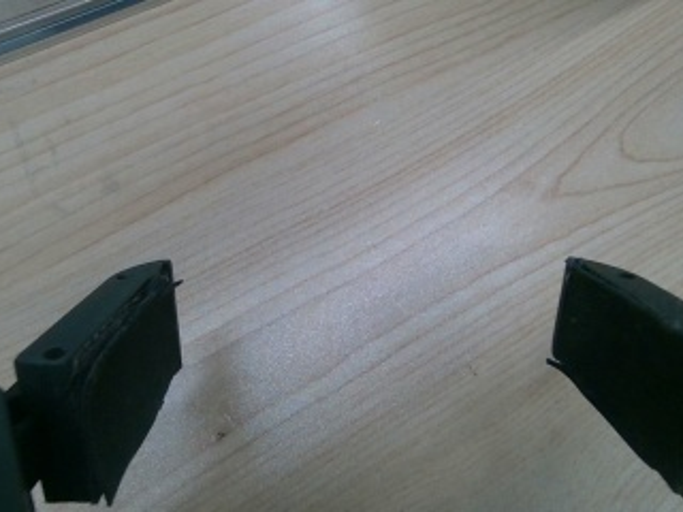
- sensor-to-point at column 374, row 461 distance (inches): 4.4
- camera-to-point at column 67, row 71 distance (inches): 6.1
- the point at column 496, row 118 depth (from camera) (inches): 6.1
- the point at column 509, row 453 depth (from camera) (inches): 4.5
